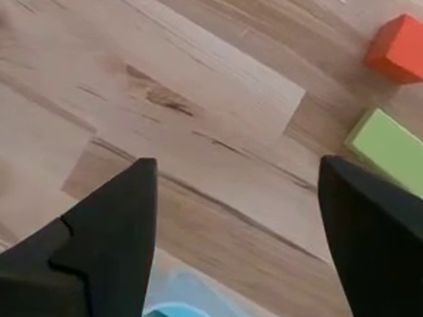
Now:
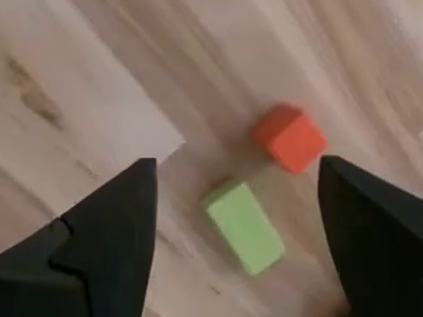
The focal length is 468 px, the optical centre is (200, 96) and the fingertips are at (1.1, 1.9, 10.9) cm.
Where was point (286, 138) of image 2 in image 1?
[400, 44]
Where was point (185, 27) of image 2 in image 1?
out of view
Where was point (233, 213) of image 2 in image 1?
[377, 142]
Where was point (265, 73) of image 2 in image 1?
[356, 2]
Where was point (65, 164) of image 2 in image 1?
[203, 145]
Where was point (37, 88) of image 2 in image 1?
[158, 84]
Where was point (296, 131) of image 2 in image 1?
[407, 34]
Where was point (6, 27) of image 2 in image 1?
[117, 43]
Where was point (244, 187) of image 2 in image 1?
[380, 114]
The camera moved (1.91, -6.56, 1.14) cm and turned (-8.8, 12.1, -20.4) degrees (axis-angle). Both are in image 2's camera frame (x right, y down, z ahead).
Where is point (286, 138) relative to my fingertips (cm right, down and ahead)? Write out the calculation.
Match in image 1: (400, 44)
Lens distortion: small
Without the rotation = (400, 44) rotated by (8.8, -12.1, 20.4) degrees = (313, 30)
Disparity in y = 30 - 138 = -108 px
Pixels from centre = 30 - 96 = -66 px
Depth = (focal length × move down - pixels from centre × move ahead) / disparity = (468 × (-6.56) - (-66) × 1.14) / (-108) = (-3070.08 - (-75.24)) / (-108) = -2994.84 / (-108) = 27.7 cm
Right of the camera = (x - centre x) × depth / focal length = (286 - 200) × 27.7 / 468 = 5.1 cm
Down from the camera = (y - centre y) × depth / focal length = (138 - 96) × 27.7 / 468 = 2.5 cm
Offset = (right, down, depth) - fingertips = (5.1, 2.5, 27.7) - (1.1, 1.9, 10.9) = (4.0, 0.6, 16.8) cm
Between the fingers? no
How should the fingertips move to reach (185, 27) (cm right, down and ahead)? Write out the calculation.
Match in image 1: out of view, so can't triangulate
Depth by eye ≈ 28.3 cm
Right of the camera = (x - centre x) × depth / focal length = (185 - 200) × 28.3 / 468 = -0.9 cm
Down from the camera = (y - centre y) × depth / focal length = (27 - 96) × 28.3 / 468 = -4.2 cm
Offset = (right, down, depth) - fingertips = (-0.9, -4.2, 28.3) - (1.1, 1.9, 10.9) = (-2.0, -6.1, 17.4) cm
Between the fingers? no
